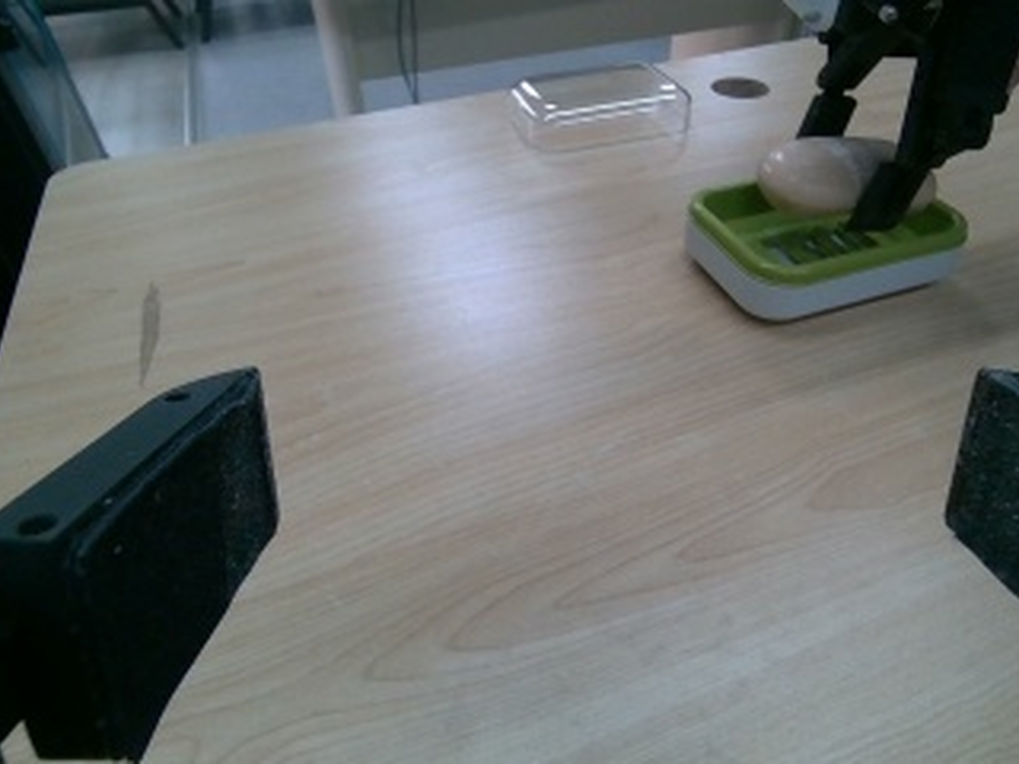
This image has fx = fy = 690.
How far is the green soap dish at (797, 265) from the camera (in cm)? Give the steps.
Real size ~ 13.5 cm
Edges: (689, 244), (949, 270)
Apparent size = sqrt((949 - 689)**2 + (270 - 244)**2) = 261 px
Depth = focal length * real size / apparent size = 690 * 13.5 / 261 = 35.7 cm
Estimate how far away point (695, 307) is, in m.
0.37
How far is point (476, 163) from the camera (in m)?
0.51
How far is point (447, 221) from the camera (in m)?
0.45
